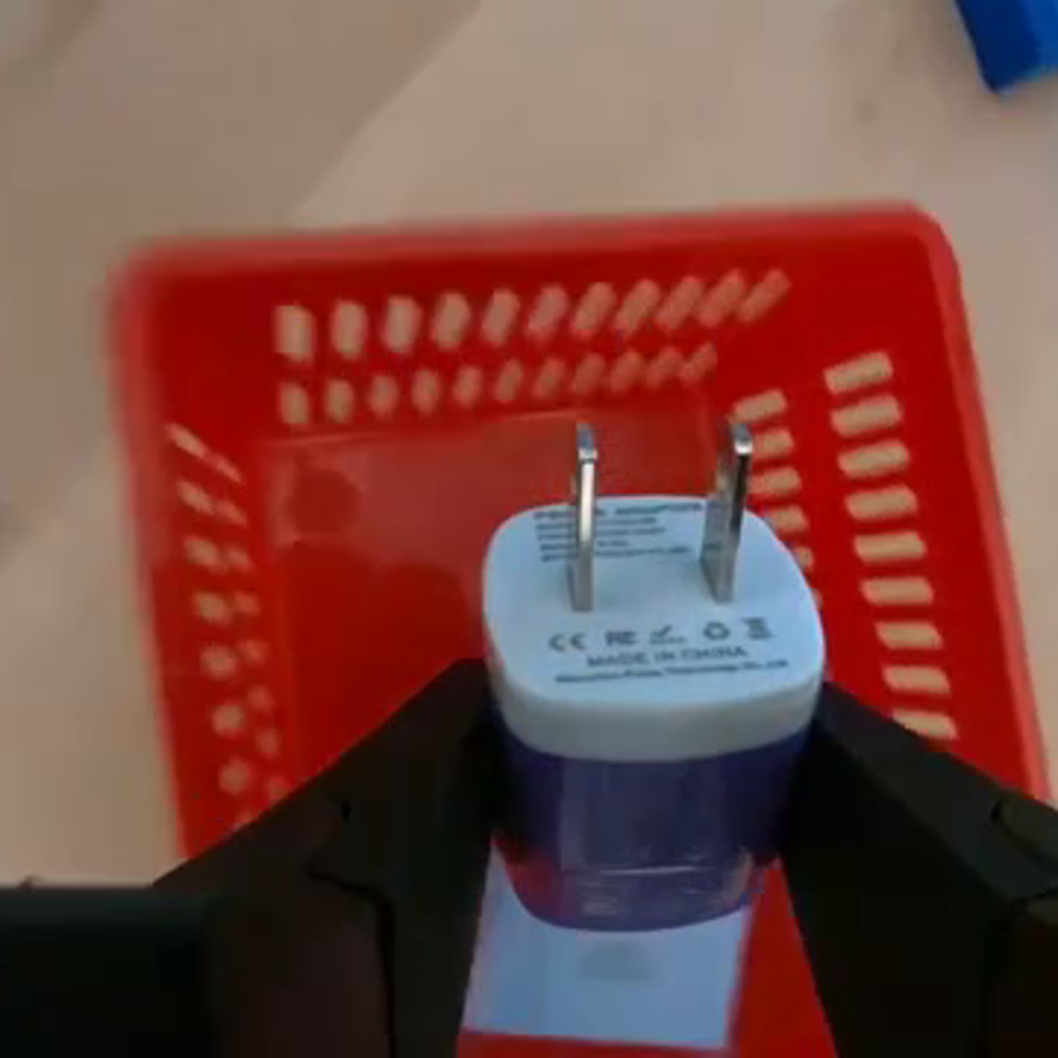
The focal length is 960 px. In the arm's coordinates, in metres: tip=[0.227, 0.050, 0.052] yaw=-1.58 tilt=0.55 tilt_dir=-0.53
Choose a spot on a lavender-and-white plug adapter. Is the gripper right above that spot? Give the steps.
Lavender-and-white plug adapter: at (642, 665)
Spot straight below the gripper: (625, 705)
Gap right in the picture ≈ -0.010 m
Gap up in the picture ≈ 0.005 m
Picture right, in the arm's axes = (cos(yaw), sin(yaw)) = (cos(-1.58), sin(-1.58)) = (-0.009, -1.000)
Picture up, in the arm's axes = (-sin(yaw), cos(yaw)) = (1.000, -0.009)
Move = gap right × picture right + gap up × picture up = -0.010 × (-0.009, -1.000) + 0.005 × (1.000, -0.009) = (0.005, 0.010) m
Goal = tip + move = (0.227, 0.050) + (0.005, 0.010) = (0.232, 0.060) m
Length of the move = √(0.005² + 0.010²) = 0.011 m
Lined up (within 0.02 m)? 0.011 < 0.02, so yes
